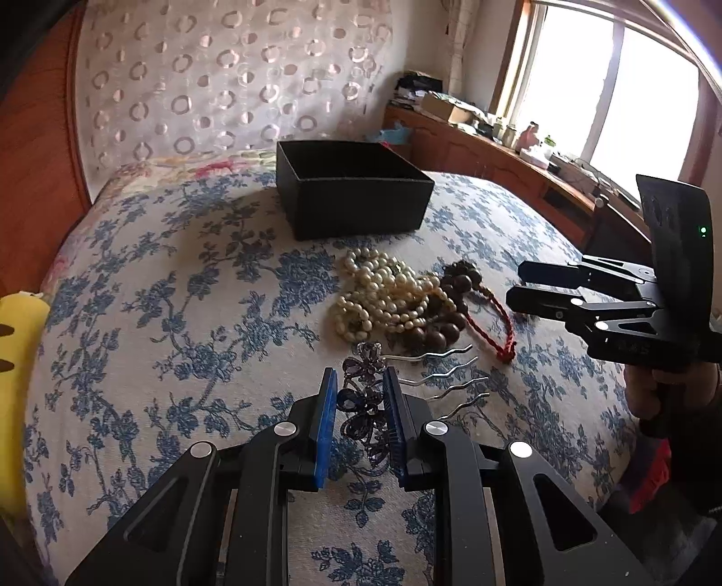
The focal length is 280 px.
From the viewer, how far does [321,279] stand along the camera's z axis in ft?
0.662

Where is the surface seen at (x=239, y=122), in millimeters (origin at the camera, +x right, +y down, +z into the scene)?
(-868, -1322, 1525)

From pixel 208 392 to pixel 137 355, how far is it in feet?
0.196

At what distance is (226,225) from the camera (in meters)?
0.233

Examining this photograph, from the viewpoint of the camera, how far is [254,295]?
0.181m

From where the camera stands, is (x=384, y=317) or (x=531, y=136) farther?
(x=531, y=136)

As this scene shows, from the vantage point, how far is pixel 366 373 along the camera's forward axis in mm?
127

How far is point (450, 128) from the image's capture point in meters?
1.440

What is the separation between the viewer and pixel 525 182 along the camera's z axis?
1.129 meters

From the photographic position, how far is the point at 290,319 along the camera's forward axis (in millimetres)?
172

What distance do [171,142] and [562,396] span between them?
227.6 centimetres

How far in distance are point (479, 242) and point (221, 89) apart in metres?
2.029

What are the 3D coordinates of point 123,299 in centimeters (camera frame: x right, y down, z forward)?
(-18.1, -0.6, 15.4)

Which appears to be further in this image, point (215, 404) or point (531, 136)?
point (531, 136)

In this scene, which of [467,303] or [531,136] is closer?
[467,303]

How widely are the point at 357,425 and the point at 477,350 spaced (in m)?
0.108

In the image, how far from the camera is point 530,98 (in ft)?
4.177
